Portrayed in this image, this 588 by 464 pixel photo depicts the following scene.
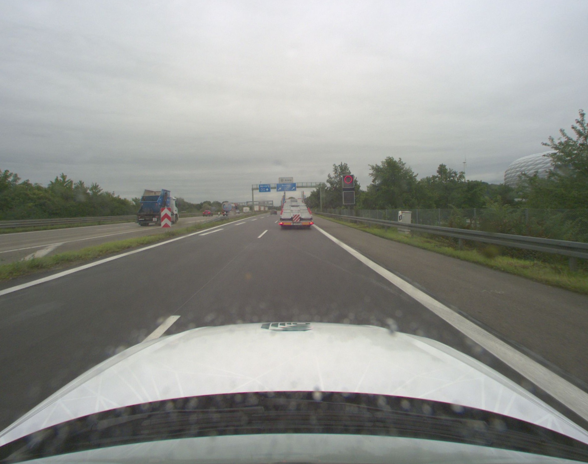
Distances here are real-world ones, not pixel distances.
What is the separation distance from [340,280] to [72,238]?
17.8 metres

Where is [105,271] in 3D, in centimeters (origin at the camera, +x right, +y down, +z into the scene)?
(-491, 100, 773)

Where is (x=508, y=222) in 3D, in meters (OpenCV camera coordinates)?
(7.56, -0.35, 11.00)

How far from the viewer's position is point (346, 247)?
12.1 metres

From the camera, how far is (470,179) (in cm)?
6608

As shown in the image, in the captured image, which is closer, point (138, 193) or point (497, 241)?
point (497, 241)

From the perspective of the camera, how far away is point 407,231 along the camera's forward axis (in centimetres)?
1736

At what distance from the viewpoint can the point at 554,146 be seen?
1467 cm

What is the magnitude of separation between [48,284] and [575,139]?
1949 cm

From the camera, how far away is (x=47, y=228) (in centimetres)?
2493

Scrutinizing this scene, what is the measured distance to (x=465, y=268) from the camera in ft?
26.0

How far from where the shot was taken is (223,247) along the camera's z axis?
1206cm

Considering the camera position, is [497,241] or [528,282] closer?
[528,282]

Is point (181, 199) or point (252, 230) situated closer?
point (181, 199)

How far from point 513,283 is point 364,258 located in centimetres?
385

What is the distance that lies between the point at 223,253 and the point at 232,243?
3.24 m

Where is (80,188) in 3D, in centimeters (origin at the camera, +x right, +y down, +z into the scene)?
(-2809, -571, 3801)

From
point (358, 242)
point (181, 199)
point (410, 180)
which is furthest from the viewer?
point (410, 180)

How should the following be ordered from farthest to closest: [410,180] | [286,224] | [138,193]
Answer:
[410,180] > [138,193] > [286,224]

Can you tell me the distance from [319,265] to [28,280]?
7002 millimetres

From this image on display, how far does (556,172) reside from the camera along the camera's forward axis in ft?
51.3

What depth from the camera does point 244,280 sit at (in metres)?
6.67

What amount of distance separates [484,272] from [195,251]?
29.1 feet
